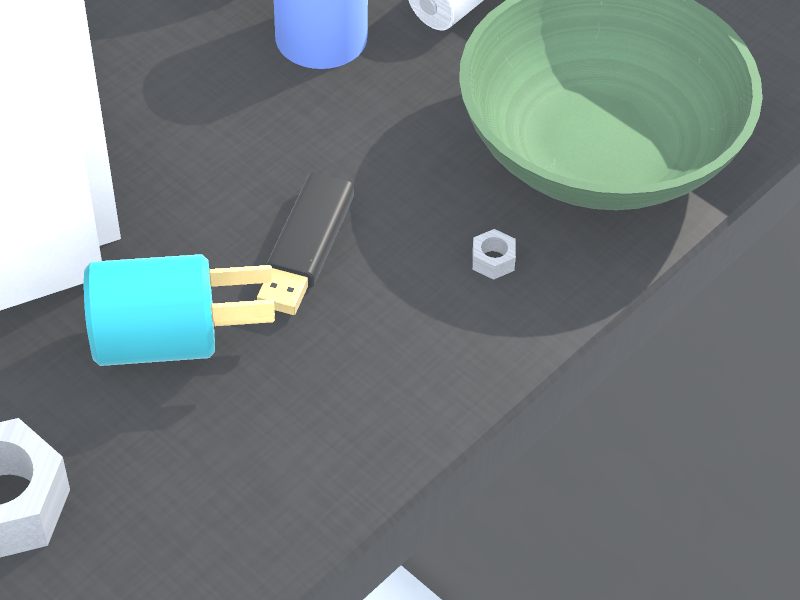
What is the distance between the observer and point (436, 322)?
1.807ft

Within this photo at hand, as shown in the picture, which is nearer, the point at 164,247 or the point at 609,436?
the point at 164,247

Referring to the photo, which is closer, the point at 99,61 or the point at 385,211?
the point at 385,211

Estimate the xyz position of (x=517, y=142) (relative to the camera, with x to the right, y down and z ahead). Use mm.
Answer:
(38, -51, 588)

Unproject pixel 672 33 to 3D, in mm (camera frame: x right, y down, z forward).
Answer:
(89, -87, 601)

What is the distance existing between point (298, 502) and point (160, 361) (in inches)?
2.40

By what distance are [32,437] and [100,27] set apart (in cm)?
18.0

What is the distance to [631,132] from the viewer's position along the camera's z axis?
0.595m

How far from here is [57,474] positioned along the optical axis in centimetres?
49.7

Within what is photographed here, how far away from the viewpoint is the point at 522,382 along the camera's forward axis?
53.8 centimetres

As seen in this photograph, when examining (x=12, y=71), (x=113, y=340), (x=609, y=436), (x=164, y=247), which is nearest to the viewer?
(x=12, y=71)

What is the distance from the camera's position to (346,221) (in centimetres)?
57.4

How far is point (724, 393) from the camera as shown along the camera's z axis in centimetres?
106.6

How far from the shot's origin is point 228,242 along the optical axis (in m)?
0.568

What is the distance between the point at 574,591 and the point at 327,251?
2.755ft

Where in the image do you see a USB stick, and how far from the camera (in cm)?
(306, 240), 55.8 cm

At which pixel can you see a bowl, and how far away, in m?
(610, 97), 0.604 m

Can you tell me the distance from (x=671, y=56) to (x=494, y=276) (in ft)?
0.340

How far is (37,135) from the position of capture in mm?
499
